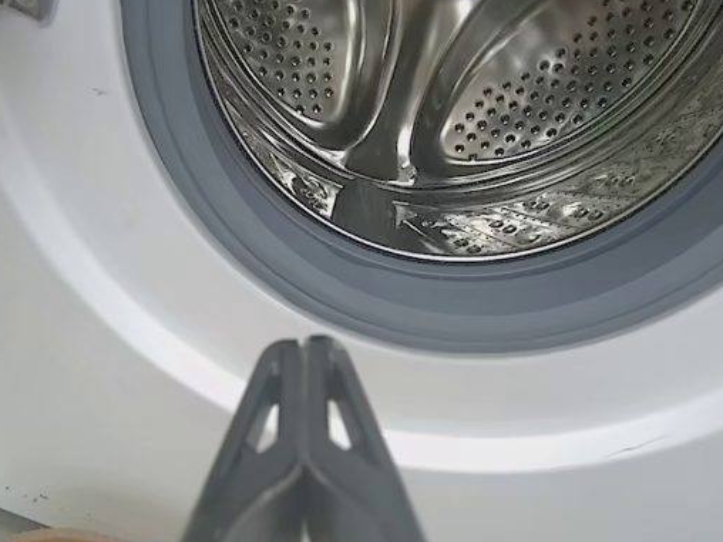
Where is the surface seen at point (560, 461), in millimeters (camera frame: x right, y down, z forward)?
(121, 118, 433)

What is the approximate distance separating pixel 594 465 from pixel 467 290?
131 millimetres

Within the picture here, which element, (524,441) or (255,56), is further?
(255,56)

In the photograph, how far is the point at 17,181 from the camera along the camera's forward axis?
36.2cm

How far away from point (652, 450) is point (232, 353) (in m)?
0.259

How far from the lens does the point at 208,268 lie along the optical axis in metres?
0.400

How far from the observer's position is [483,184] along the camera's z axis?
0.779 m

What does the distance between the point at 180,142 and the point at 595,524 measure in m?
0.354

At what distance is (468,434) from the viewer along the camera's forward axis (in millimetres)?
449

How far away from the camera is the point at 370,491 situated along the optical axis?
7.8 centimetres

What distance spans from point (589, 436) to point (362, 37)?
45.3cm

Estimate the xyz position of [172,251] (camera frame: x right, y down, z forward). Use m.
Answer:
(-0.108, -0.011, 0.395)

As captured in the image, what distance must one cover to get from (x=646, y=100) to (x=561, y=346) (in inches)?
16.45

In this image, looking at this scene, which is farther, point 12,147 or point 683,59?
point 683,59

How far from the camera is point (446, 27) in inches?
27.57

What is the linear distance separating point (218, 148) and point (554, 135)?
480 mm

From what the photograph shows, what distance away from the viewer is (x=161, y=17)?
0.325m

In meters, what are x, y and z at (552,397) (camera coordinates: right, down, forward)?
(0.115, 0.078, 0.430)

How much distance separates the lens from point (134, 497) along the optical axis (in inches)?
19.26

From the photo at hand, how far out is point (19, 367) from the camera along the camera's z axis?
1.395 ft

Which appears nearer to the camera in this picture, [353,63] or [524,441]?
[524,441]
